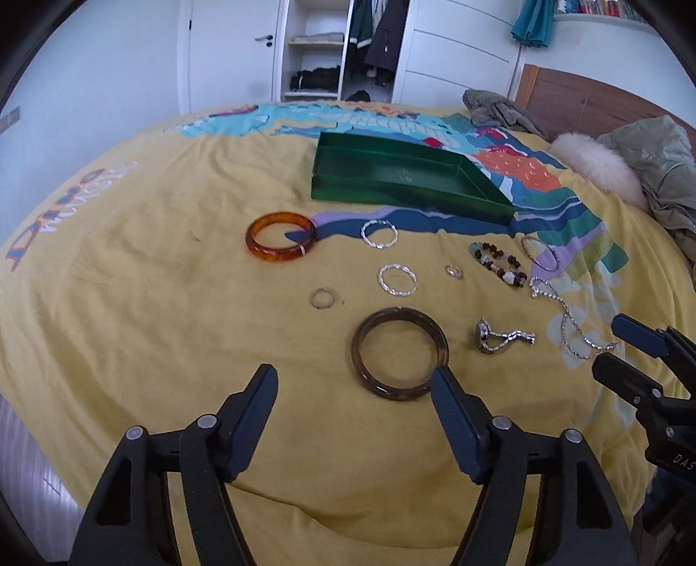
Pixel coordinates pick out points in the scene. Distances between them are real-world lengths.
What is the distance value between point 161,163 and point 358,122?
512mm

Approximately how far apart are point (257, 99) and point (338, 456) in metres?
2.468

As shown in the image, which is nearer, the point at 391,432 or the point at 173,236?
the point at 391,432

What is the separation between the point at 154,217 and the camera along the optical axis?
0.878ft

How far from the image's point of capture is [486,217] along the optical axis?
13.56 inches

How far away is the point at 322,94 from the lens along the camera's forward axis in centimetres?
134.6

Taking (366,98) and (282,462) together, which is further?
(366,98)

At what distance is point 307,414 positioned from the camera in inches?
6.42

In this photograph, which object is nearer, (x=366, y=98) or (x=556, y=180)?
(x=556, y=180)

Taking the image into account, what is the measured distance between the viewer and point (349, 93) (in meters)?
1.452

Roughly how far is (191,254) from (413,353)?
234 mm

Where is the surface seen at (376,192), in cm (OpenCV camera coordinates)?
(2.7, -12.9, 31.5)

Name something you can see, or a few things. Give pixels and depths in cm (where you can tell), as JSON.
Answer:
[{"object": "yellow bed", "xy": [131, 304], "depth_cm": 18.4}, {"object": "smooth dark bangle", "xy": [399, 352]}]

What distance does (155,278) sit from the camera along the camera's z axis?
0.682ft

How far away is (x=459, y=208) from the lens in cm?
33.4

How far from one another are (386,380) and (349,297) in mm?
80

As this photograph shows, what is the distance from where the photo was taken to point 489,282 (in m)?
0.262

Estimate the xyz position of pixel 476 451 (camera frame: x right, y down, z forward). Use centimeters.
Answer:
(3.5, 4.4, 6.2)
